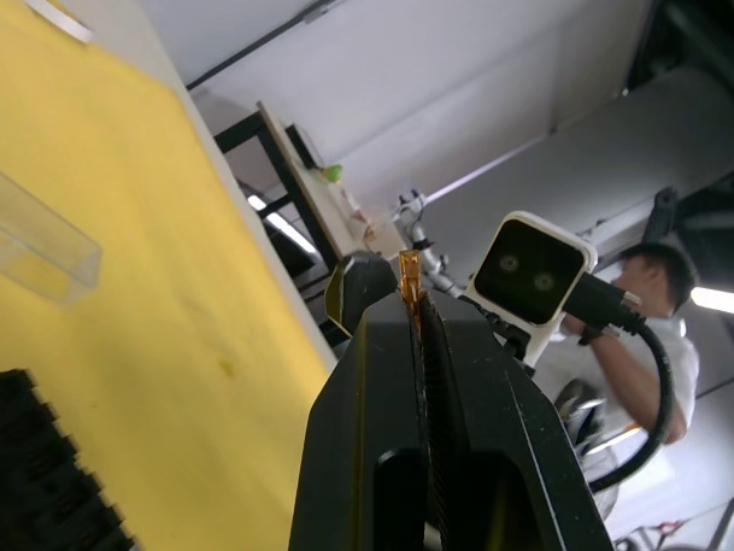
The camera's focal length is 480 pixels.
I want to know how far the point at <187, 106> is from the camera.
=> ~28.1 inches
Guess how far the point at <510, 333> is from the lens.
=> ~9.0 inches
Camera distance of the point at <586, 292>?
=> ~8.6 inches
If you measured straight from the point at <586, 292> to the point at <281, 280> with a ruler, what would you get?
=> ~20.9 inches
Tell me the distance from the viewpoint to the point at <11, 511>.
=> ~5.7 inches
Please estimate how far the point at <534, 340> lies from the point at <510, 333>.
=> ~0.5 inches
